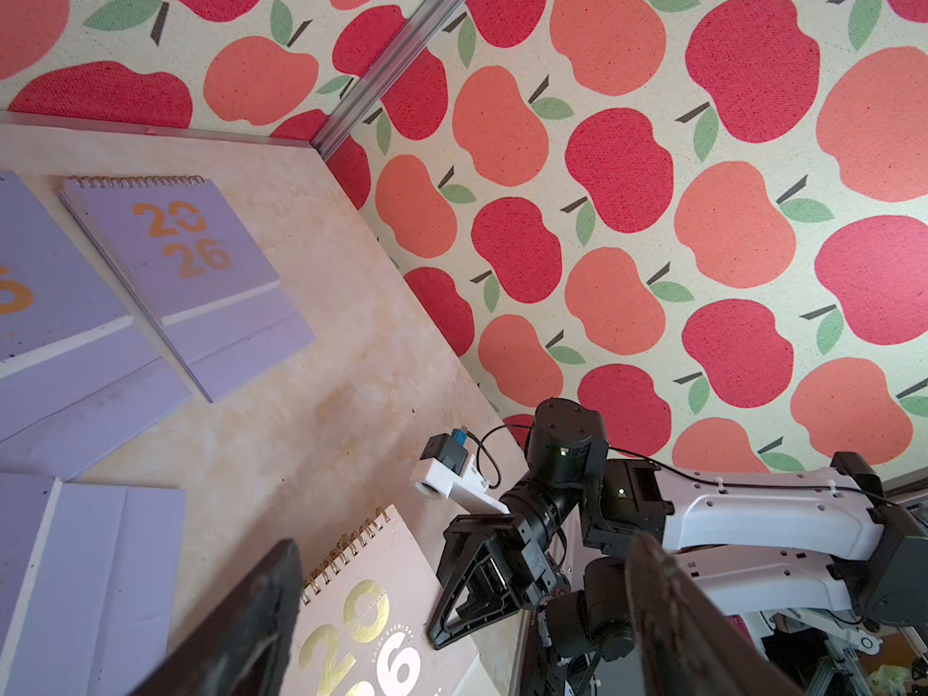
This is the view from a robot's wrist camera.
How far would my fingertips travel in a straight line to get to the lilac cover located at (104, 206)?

About 43.7 centimetres.

